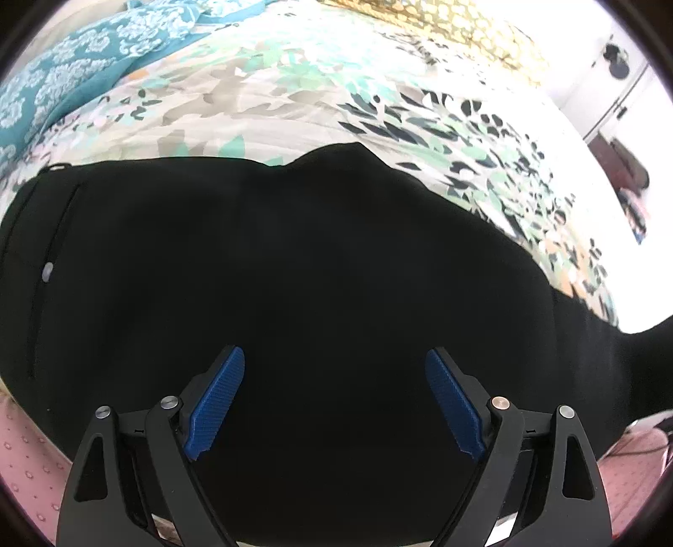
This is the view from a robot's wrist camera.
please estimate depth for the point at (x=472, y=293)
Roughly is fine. 14 cm
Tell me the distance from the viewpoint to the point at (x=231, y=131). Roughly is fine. 20 cm
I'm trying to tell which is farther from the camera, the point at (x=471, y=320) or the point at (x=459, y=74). the point at (x=459, y=74)
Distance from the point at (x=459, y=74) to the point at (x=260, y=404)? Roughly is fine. 71 cm
